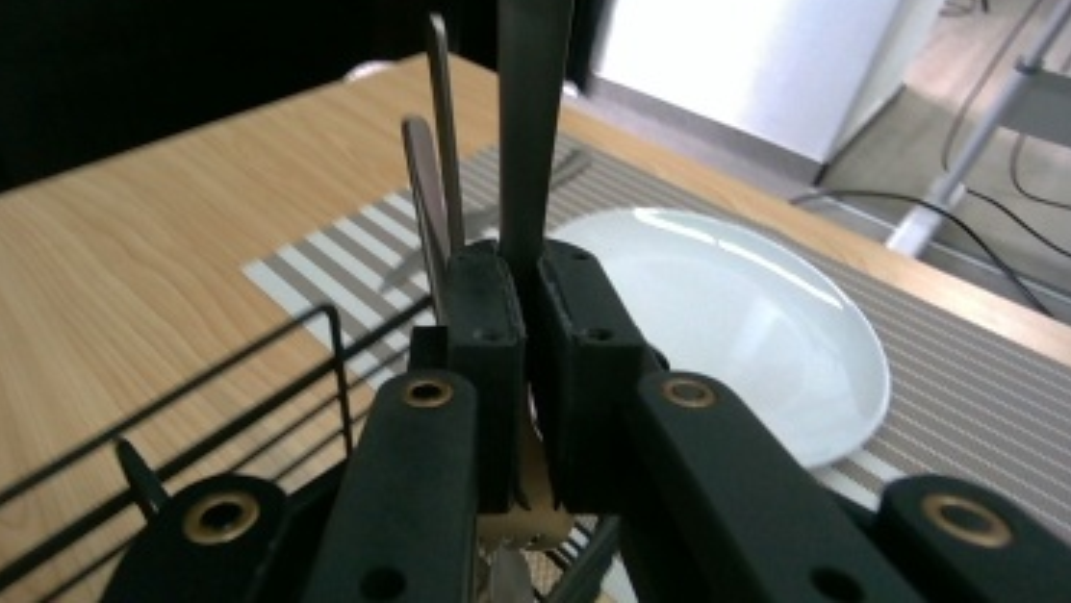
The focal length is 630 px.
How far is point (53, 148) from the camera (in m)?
1.101
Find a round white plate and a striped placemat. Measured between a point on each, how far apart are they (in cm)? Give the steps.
Round white plate: pixel (752, 321), depth ≈ 37.0 cm
Striped placemat: pixel (980, 422), depth ≈ 32.7 cm
Gap across the image ≈ 11.2 cm
Depth gap = 37.0 - 32.7 = 4.3 cm
Distance = √(gap across the image² + depth gap²) = √(11.2² + 4.3²) = 12.0 cm
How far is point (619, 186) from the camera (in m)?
0.483
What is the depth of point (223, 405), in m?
0.311
